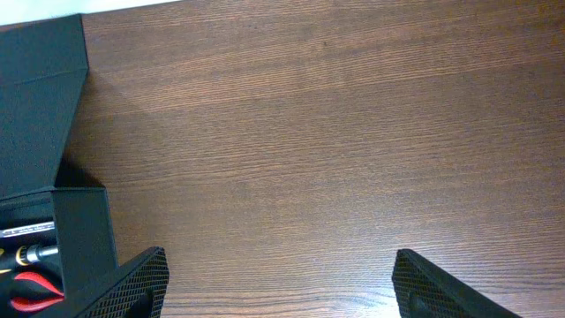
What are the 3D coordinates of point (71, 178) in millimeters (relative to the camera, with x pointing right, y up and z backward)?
(-280, -28, -381)

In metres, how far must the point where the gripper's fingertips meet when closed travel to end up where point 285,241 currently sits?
0.273

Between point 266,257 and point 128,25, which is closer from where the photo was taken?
point 266,257

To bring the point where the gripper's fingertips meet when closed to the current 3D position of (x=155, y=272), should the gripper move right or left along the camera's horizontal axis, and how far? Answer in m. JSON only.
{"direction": "left", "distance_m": 0.038}

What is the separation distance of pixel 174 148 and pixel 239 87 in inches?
4.61

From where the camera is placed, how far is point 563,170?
0.346 m

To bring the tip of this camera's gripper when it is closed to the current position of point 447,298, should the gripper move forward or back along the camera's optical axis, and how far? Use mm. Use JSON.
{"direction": "back", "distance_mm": 29}

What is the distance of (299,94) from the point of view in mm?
371

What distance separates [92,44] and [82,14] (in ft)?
0.153

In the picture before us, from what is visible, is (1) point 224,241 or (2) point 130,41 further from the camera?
(2) point 130,41

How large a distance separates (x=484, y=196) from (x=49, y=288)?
1.831 feet

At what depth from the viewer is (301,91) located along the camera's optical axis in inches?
14.59

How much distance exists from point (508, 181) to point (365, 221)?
0.596 feet

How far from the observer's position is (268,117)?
0.371 metres

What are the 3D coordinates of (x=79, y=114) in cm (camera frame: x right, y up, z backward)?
(-27.4, 5.9, -38.7)

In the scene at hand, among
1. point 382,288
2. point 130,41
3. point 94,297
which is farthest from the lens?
point 130,41

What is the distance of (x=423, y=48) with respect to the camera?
36.6cm

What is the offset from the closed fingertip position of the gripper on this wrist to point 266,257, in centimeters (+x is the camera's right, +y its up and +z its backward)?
(-1.7, -9.0, -26.4)

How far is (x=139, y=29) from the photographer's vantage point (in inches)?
15.37

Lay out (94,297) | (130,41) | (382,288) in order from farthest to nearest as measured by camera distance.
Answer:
(130,41), (382,288), (94,297)

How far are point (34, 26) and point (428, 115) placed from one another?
54.9 cm

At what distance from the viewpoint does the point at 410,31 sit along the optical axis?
0.368 m

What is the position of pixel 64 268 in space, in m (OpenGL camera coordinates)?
(-0.223, -0.115, -0.294)

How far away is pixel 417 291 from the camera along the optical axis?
80 millimetres

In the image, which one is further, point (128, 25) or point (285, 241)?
point (128, 25)

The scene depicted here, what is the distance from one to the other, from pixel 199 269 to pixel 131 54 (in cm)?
30.2

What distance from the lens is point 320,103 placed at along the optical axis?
368 millimetres
